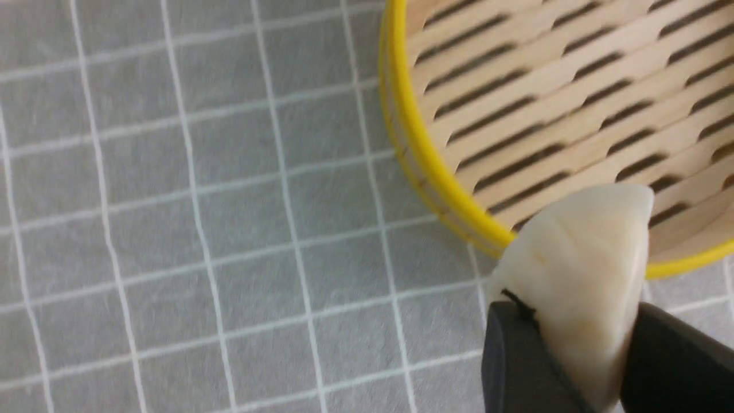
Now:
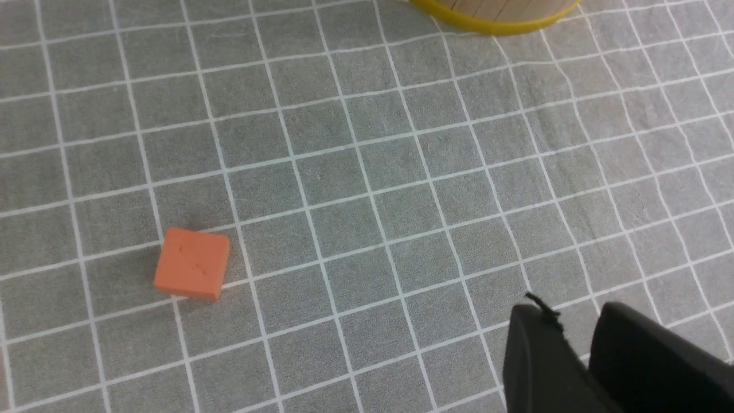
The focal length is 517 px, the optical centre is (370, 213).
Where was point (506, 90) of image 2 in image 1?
hidden
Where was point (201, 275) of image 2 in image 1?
out of view
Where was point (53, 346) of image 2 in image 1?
out of view
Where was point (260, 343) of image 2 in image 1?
out of view
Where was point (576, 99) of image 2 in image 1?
hidden
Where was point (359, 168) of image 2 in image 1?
out of view
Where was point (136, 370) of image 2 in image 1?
out of view
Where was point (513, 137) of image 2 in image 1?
out of view
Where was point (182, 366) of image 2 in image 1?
out of view
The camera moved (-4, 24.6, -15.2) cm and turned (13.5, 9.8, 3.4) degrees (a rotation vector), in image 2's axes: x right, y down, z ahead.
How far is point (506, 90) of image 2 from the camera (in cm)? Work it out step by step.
Same point in image 1: hidden, so can't triangulate
Depth ≈ 44.3 cm
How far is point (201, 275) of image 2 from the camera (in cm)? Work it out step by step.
Same point in image 1: out of view, so can't triangulate
Depth ≈ 30.8 cm
